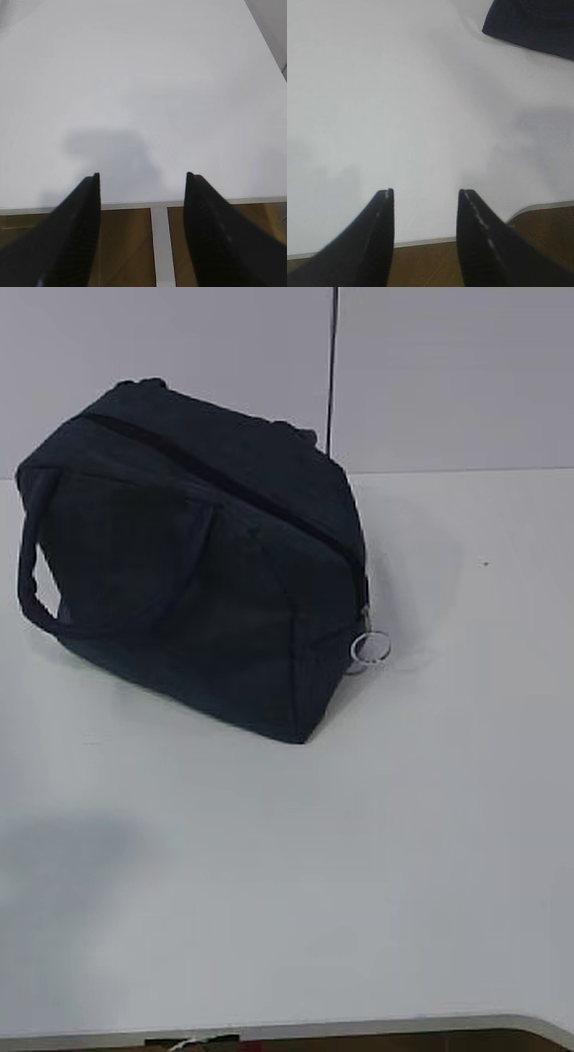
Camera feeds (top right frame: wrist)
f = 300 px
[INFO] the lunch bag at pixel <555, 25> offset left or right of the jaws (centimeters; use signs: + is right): 18.4
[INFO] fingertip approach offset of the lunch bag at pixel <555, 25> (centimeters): 35.0
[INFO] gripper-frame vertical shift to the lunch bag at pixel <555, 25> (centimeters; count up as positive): 6.2
